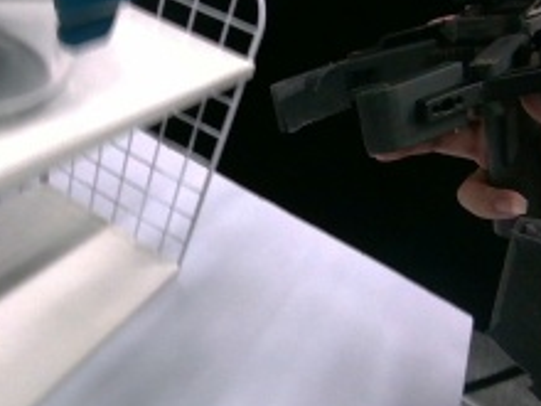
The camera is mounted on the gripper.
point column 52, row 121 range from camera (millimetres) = 209
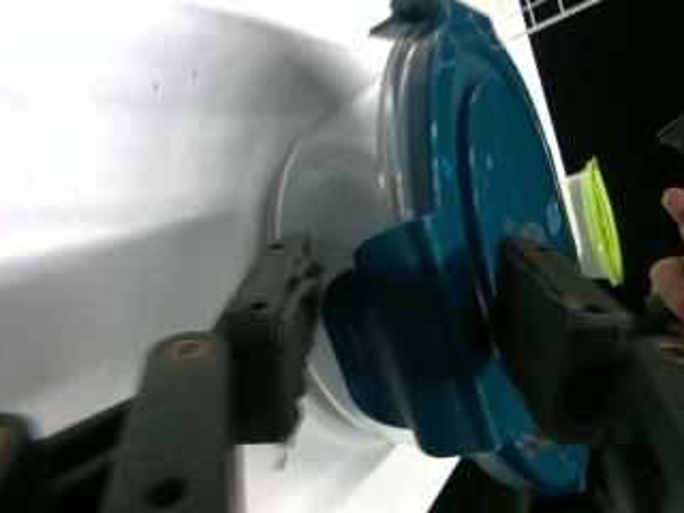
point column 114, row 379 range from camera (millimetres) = 102
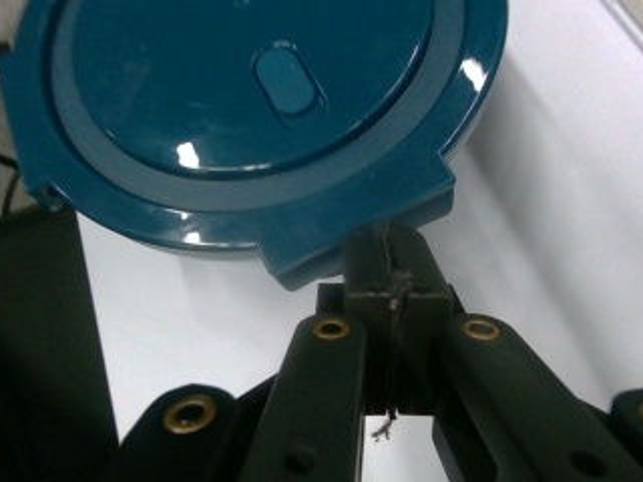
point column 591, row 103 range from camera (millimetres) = 174
